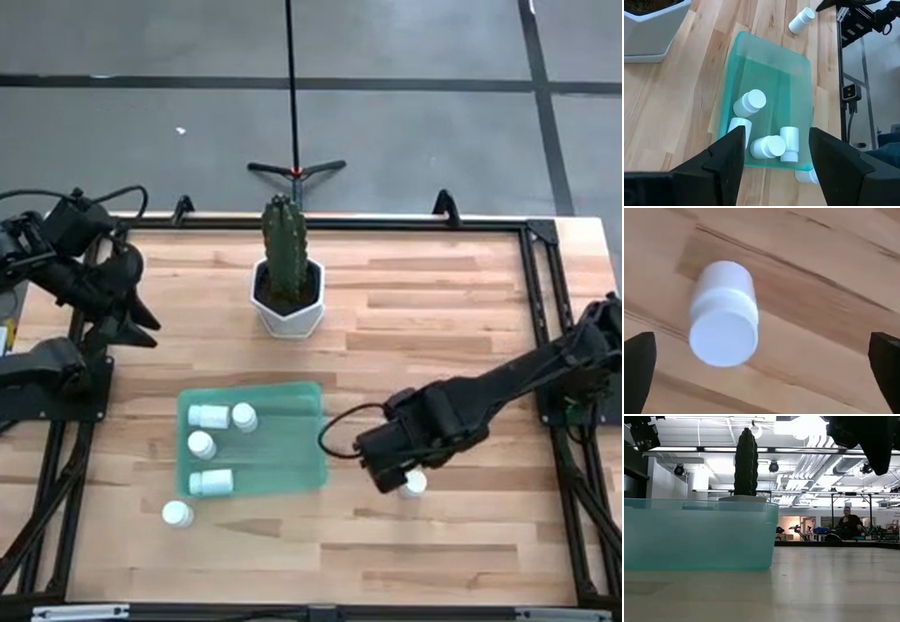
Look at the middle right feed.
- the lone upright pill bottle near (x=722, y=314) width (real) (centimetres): 3.7
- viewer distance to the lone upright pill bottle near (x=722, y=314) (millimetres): 148
